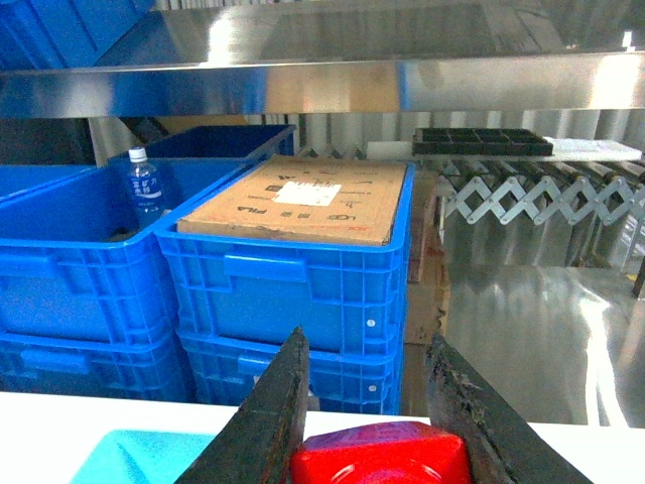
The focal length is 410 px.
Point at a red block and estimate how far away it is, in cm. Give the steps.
Position in the image: (378, 454)
Edges: (297, 452), (467, 452)
Apparent size = 467 - 297 = 170 px
Actual size ≈ 3.2 cm
Distance from the camera = focal length · actual size / apparent size = 410 · 3.2 / 170 = 7.7 cm
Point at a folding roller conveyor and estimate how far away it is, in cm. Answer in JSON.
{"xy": [545, 184], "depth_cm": 127.9}
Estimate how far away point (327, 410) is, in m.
0.573
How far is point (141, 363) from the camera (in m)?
0.558
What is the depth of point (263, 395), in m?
0.074
